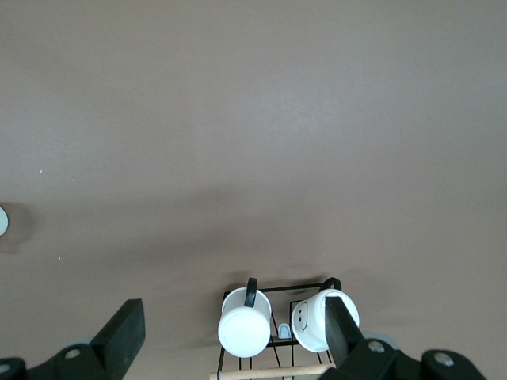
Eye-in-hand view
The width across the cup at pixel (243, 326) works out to 84 mm.
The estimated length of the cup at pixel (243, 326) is 118 mm.
